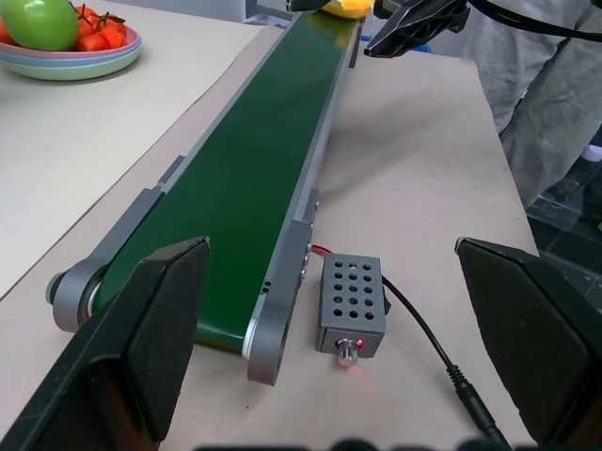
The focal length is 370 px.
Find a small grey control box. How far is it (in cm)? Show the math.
Location: (352, 296)
Edges: (349, 365), (356, 255)
Span in pixels = sqrt((356 - 349)^2 + (365 - 255)^2) = 110 px
Physical span: about 6.5 cm
Distance from the camera = focal length * physical span / span in pixels = 370 * 6.5 / 110 = 21.9 cm
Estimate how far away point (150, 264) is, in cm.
7.5
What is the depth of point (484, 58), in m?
0.897
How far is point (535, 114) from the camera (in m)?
0.940
